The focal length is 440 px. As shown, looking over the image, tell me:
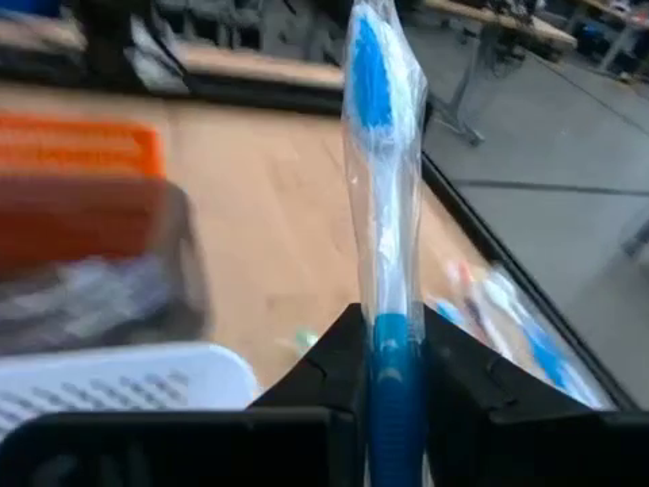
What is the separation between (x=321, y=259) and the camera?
1.308 ft

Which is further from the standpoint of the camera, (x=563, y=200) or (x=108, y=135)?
(x=563, y=200)

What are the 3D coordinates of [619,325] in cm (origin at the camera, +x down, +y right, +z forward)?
(35.6, 128.6, 183.5)

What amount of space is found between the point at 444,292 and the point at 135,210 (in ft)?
0.890

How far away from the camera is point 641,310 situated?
6.429 ft

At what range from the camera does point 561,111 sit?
401.4 centimetres

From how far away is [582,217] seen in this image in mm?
2517

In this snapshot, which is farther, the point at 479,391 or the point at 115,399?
the point at 115,399

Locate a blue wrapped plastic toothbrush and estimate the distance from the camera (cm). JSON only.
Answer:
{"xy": [383, 163], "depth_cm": 10.3}

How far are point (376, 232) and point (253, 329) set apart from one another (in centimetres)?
24.1

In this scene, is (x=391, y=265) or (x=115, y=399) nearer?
(x=391, y=265)

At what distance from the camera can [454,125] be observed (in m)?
2.976

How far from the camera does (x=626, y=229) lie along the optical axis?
2557 mm

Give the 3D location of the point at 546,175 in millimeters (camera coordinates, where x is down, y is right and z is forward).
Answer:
(-452, 1473, 2825)

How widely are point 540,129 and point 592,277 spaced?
1824 mm

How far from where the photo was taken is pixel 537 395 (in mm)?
60

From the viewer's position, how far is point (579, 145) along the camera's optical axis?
343.5cm

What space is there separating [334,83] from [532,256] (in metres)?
1.702
